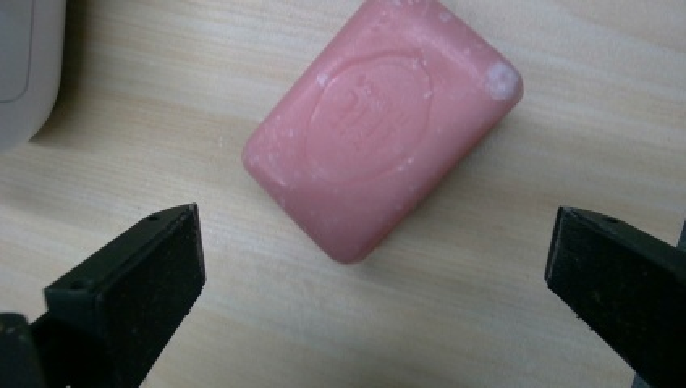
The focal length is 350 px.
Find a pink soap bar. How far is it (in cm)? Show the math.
Position in the image: (408, 88)
Edge pixels: (284, 210), (466, 26)
Size in pixels = √((466 - 284)² + (210 - 26)²) = 259 px
Physical size ≈ 7.4 cm
Depth = focal length · physical size / size in pixels = 350 · 7.4 / 259 = 10.0 cm
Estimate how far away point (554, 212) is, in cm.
12.0
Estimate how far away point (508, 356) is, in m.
0.13
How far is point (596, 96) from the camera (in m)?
0.12
